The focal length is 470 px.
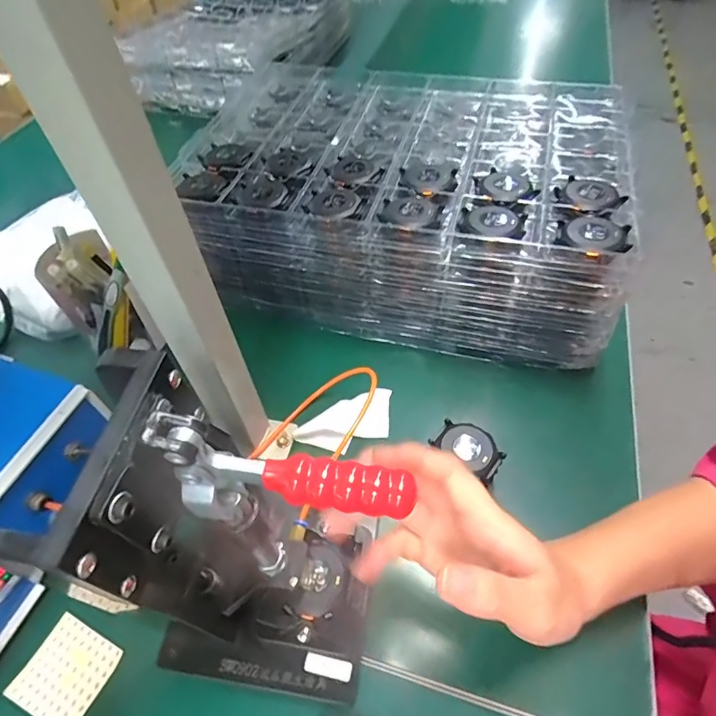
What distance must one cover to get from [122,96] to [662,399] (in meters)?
1.333

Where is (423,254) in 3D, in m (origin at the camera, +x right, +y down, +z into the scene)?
(0.056, -0.090, 0.404)

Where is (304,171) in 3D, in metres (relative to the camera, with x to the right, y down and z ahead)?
(-0.052, -0.183, 0.460)

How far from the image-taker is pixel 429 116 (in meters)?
0.543

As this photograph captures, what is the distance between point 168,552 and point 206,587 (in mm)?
52

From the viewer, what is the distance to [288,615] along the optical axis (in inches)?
12.38

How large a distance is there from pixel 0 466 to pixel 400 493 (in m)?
0.286

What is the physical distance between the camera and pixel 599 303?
388 millimetres

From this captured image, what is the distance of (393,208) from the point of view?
16.28 inches

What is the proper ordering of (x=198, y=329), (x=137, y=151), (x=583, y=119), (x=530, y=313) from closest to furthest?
(x=137, y=151) < (x=198, y=329) < (x=530, y=313) < (x=583, y=119)

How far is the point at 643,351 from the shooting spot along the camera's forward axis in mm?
1344

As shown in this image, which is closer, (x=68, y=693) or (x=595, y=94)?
(x=68, y=693)

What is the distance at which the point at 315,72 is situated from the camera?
0.589m

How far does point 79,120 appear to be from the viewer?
189 millimetres

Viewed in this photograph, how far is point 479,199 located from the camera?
0.420 metres

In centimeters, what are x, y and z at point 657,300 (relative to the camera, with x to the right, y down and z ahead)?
(97.9, -18.9, 153.0)

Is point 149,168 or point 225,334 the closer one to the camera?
point 149,168

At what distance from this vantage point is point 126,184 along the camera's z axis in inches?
8.24

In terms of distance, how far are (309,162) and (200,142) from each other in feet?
0.429

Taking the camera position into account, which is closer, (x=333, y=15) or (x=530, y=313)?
(x=530, y=313)

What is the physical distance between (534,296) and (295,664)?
33.3 cm

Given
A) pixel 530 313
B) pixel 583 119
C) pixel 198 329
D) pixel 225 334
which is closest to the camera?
pixel 198 329

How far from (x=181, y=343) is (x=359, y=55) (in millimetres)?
1367
